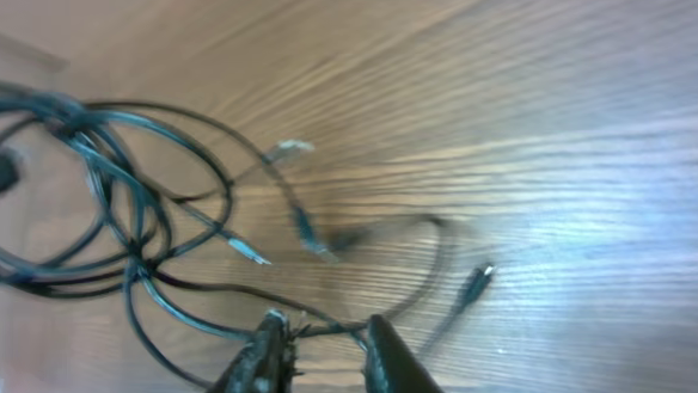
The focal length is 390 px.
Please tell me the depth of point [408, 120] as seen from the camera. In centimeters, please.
32.3 centimeters
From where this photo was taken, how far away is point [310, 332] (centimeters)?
34.2 centimeters
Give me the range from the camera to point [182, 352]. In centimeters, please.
44.1 centimeters
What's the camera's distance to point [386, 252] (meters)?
0.313 meters
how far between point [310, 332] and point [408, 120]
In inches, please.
8.0 inches
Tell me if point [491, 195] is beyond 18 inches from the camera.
no
